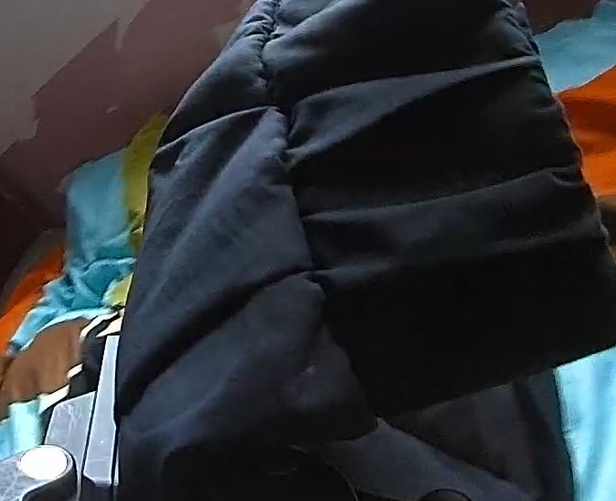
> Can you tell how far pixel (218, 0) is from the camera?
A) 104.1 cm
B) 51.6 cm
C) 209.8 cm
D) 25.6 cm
A
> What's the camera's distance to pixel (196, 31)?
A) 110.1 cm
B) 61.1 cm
A
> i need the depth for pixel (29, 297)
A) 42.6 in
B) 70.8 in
A
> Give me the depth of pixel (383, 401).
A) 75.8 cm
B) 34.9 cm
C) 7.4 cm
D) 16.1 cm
C
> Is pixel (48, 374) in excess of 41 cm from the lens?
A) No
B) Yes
B
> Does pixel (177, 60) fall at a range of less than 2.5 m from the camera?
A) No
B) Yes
B
